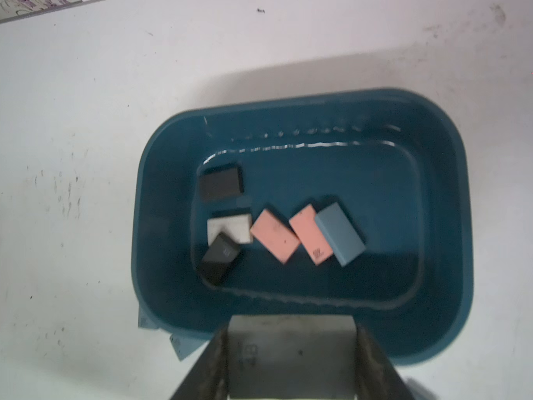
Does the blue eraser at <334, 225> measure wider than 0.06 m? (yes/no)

No

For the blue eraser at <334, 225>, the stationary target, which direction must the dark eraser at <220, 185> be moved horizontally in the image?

right

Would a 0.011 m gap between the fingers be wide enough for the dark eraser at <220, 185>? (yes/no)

No

